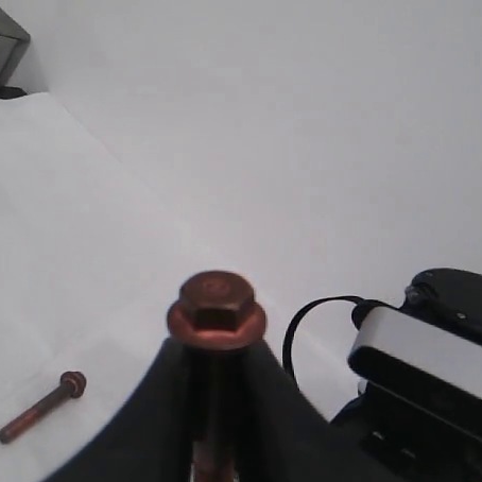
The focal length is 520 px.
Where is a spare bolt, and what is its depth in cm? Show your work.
Position in the image: (40, 408)
Edges: (4, 444), (82, 375)
Size in pixels = √((82 - 4)² + (444 - 375)²) = 104 px
Real size ≈ 7.2 cm
Distance from the camera = focal length · real size / size in pixels = 520 · 7.2 / 104 = 36.0 cm
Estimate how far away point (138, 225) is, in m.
0.636
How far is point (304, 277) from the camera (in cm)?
68.7
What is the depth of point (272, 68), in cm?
63.5
